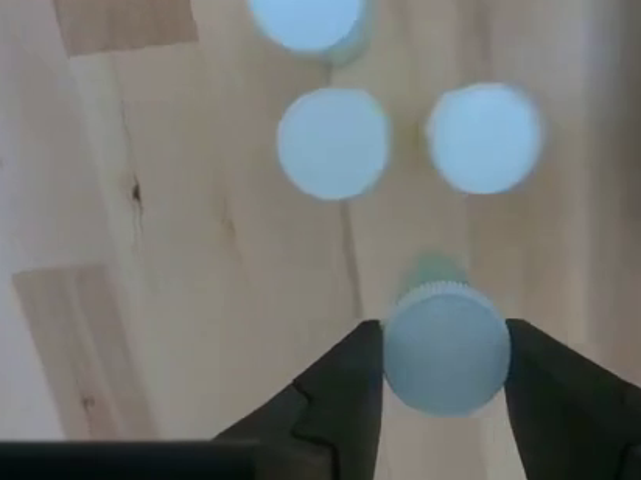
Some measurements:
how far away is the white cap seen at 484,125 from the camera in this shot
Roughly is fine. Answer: 5 in.
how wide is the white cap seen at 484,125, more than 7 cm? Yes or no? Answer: No.
